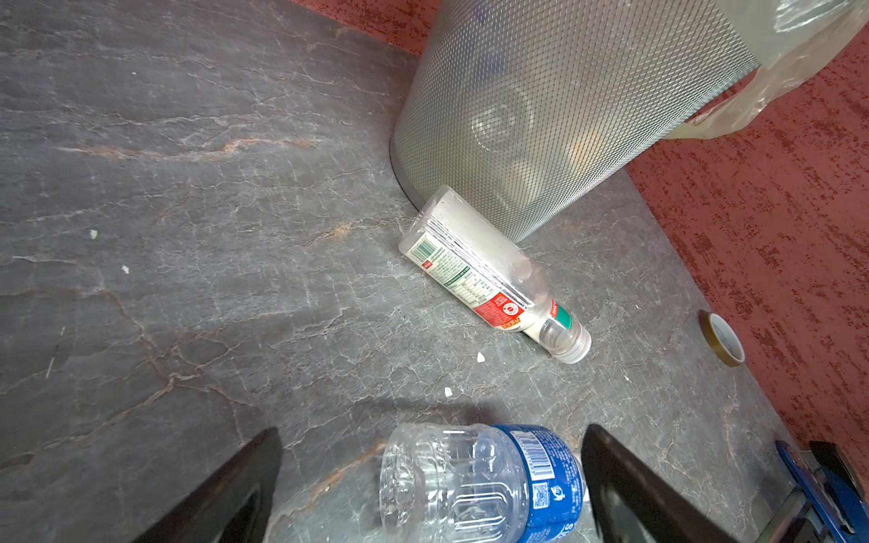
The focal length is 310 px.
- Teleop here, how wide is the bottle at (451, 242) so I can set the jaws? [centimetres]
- about 6.8 centimetres
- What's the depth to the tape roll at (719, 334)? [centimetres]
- about 55.4 centimetres
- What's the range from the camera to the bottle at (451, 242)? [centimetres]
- about 25.2 centimetres
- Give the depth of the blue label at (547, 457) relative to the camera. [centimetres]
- about 19.5 centimetres
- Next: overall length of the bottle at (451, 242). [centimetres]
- about 20.4 centimetres
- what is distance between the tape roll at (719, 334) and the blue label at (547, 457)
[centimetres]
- about 57.6 centimetres
